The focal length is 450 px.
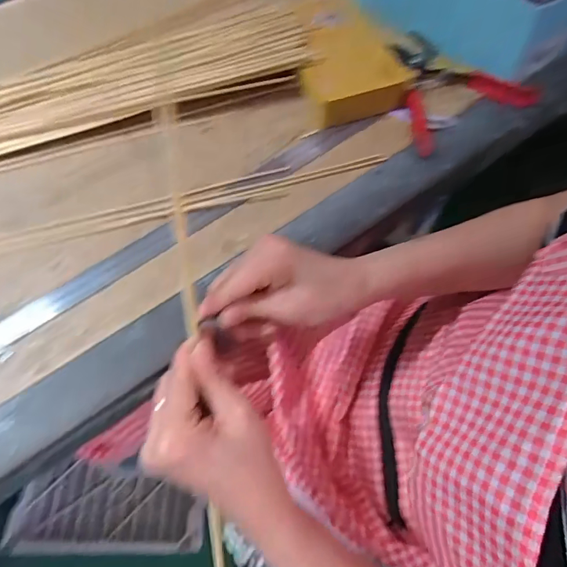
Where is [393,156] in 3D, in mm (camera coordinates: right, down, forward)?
(119, -138, 493)

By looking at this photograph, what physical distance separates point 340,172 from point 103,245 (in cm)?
25.8

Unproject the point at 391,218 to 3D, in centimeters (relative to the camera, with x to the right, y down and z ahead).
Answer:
(10.9, -6.5, 45.8)

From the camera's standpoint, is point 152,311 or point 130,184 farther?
point 130,184

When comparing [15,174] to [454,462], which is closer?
[454,462]

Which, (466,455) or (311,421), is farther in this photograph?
(311,421)

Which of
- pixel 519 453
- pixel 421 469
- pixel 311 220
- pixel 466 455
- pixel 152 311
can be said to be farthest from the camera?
pixel 311 220

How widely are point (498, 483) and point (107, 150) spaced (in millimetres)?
488

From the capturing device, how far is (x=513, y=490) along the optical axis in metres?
0.240

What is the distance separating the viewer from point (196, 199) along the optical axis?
477 millimetres

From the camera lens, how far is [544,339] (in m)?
0.258

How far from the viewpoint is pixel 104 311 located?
1.379 ft

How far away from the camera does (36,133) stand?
510 millimetres

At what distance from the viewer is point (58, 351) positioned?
16.04 inches

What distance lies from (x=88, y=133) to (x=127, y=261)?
178 millimetres

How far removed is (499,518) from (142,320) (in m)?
0.311

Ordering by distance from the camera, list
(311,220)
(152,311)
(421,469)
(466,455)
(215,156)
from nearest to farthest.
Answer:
(466,455) < (421,469) < (152,311) < (311,220) < (215,156)

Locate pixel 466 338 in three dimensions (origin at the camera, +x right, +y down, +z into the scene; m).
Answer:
(0.150, 0.046, 0.373)

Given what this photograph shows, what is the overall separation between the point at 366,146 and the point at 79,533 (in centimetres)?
85.9

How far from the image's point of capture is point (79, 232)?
0.464m

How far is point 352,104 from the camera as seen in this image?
50.4cm

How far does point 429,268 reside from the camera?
363 mm

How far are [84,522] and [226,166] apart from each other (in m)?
0.756
